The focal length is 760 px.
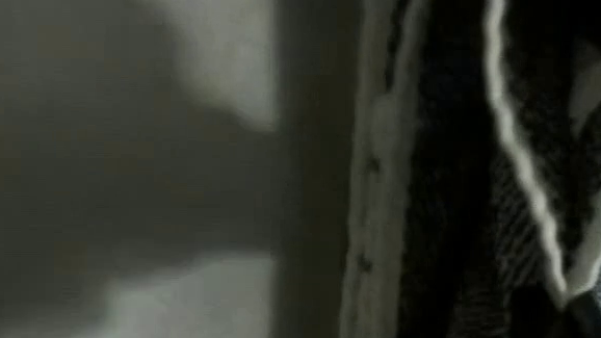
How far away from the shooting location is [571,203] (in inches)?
5.93

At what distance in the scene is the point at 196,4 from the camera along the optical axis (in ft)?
0.457

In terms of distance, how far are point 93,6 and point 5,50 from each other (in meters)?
0.015

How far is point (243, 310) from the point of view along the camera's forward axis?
16.7 centimetres

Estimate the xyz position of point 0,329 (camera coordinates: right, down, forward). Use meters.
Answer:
(-0.047, 0.026, 0.127)

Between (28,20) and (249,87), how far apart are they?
0.044 m

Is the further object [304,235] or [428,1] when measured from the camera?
[304,235]

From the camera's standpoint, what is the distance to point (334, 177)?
17.8 centimetres

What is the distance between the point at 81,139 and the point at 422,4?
67 mm

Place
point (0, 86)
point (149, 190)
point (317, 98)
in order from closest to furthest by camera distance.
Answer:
1. point (0, 86)
2. point (149, 190)
3. point (317, 98)

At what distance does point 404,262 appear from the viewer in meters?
0.157

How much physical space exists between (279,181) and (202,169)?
2.2 centimetres

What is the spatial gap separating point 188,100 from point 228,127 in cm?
1.1

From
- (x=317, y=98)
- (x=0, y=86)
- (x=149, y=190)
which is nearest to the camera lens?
(x=0, y=86)

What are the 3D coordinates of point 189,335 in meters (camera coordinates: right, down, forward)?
(-0.022, 0.034, 0.157)

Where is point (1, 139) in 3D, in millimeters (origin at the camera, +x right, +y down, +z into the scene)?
(-42, -4, 120)

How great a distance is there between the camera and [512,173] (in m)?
0.150

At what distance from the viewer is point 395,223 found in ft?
0.511

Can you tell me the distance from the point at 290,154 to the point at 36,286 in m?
0.058

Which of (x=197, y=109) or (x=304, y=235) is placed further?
(x=304, y=235)

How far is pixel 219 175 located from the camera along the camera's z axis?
152 millimetres

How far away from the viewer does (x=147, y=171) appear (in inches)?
5.49

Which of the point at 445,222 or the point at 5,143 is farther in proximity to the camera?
the point at 445,222
